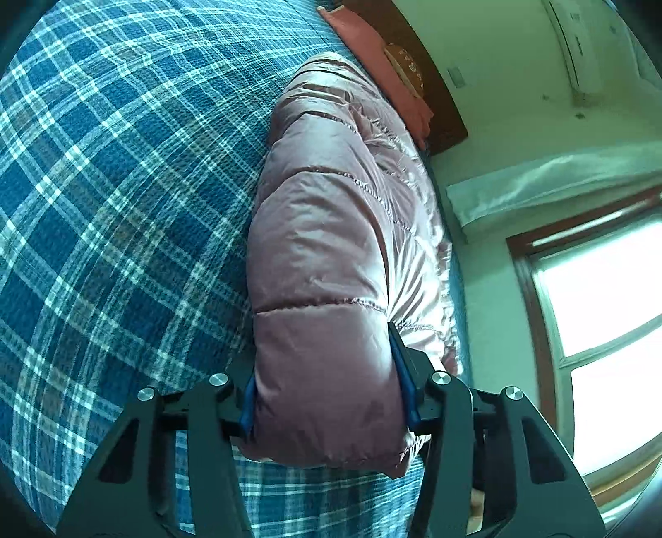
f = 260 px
depth reading for pixel (x=342, y=374): 90 mm
camera proximity pixel (x=308, y=433) vs pixel (x=350, y=285): pixel (x=308, y=433)
camera proximity pixel (x=174, y=296) vs pixel (x=515, y=129): pixel (x=174, y=296)
the folded pink jacket located at (x=331, y=232) depth value: 118 mm
pixel (x=156, y=150) depth from viewpoint: 117 mm
pixel (x=345, y=335) distance to camera: 97 mm
